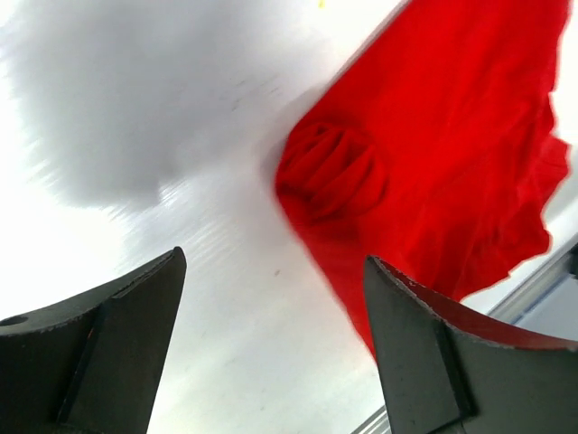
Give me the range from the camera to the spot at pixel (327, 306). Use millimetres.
The camera is 272 millimetres from the spot at pixel (327, 306).

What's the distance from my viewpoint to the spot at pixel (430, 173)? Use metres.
I'd say 0.231 metres.

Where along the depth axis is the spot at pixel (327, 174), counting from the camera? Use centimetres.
Roughly 19.6 centimetres.

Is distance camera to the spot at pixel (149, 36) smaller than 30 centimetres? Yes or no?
Yes

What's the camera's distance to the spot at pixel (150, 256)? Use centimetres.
It's roughly 18.2 centimetres from the lens.

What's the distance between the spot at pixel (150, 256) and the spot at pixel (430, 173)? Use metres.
Approximately 0.179 metres.

